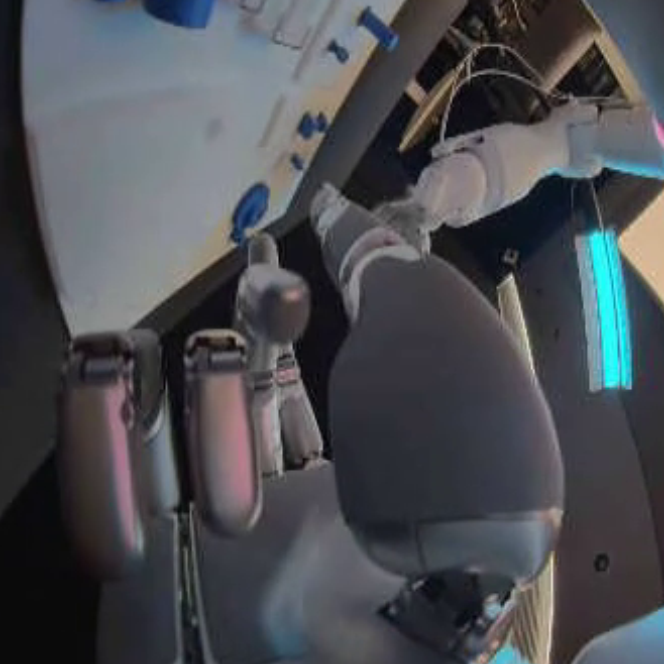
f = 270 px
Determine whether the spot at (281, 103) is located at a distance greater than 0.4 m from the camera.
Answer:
No.
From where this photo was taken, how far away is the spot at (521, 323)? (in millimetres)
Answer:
Roughly 2403 mm from the viewpoint.
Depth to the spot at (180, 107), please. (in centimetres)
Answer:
Depth: 13.6 cm.
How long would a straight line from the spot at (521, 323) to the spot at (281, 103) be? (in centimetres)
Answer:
They're about 295.9 cm apart.
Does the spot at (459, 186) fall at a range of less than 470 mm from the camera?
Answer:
Yes.
